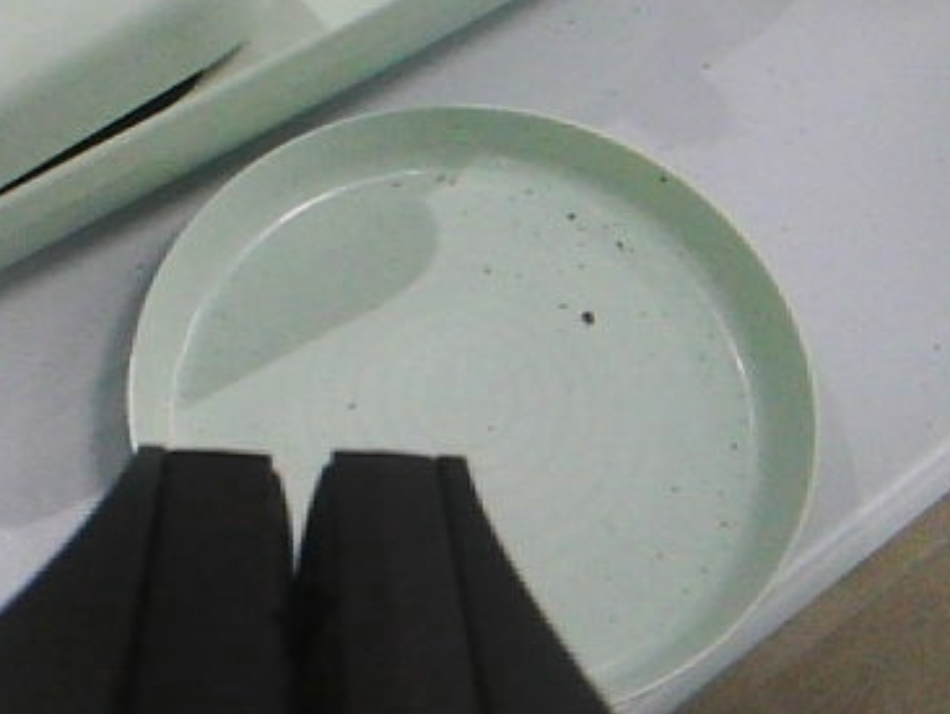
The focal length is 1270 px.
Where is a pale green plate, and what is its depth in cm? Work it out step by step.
Position in the image: (494, 286)
Edge pixels: (210, 203), (800, 521)
Size in pixels = √((800 - 210)² + (521 - 203)²) = 670 px
Real size ≈ 18.2 cm
Depth = focal length × real size / size in pixels = 1270 × 18.2 / 670 = 34.5 cm
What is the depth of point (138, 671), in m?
0.08
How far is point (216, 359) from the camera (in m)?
0.37
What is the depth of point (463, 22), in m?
0.41
